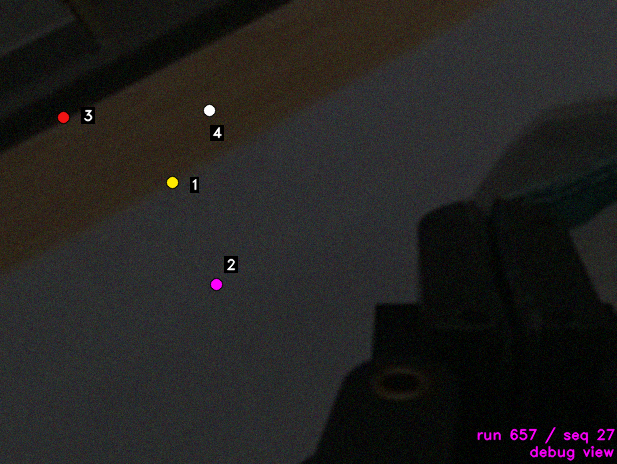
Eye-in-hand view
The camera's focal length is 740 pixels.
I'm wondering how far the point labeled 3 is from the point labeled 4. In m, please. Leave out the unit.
1.054
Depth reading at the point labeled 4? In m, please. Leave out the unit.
0.372
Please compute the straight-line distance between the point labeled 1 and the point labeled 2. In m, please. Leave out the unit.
0.059
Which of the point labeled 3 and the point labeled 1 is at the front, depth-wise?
point labeled 1
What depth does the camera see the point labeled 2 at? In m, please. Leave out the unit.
0.293
